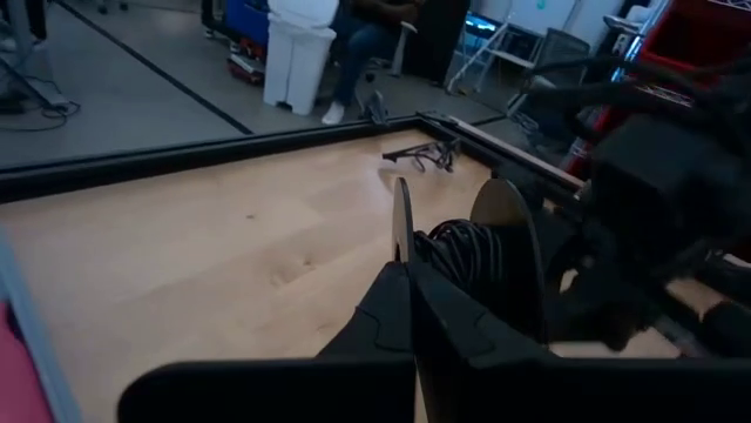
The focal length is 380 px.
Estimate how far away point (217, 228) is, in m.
0.308
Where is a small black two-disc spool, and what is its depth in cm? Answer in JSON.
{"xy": [501, 213], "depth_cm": 14.1}
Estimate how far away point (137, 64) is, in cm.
269.7
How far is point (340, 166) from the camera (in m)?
0.466
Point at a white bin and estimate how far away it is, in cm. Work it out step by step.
Position in the image: (298, 45)
Edge pixels: (281, 101), (301, 28)
Apparent span = √((301 − 281)² + (101 − 28)²) = 76 px
Real span ≈ 52.9 cm
Distance from the camera = focal length × real span ÷ apparent span = 380 × 52.9 ÷ 76 = 264.5 cm
